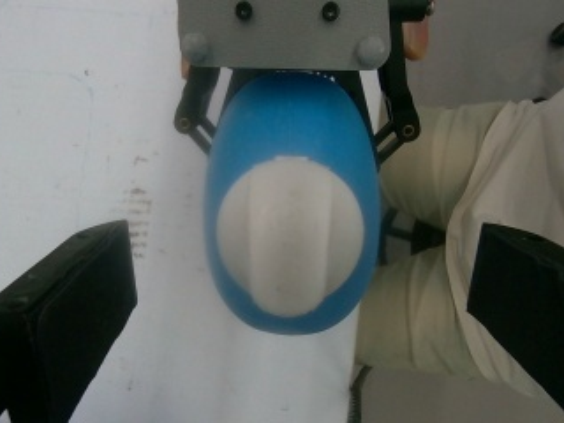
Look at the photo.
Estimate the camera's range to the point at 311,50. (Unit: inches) 4.0
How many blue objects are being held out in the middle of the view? One
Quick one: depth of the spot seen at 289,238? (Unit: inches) 3.5
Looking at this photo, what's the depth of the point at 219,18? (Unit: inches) 3.9
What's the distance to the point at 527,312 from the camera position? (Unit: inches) 3.2
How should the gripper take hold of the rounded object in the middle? Grip it gently from both sides
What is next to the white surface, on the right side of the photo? A person in light-coloured trousers
